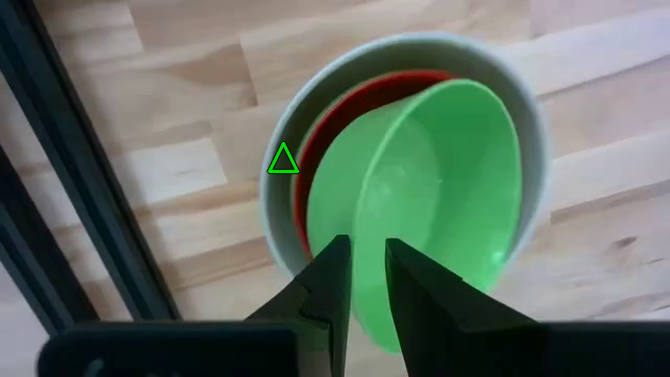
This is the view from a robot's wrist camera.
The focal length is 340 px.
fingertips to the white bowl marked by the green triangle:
14.7 centimetres.
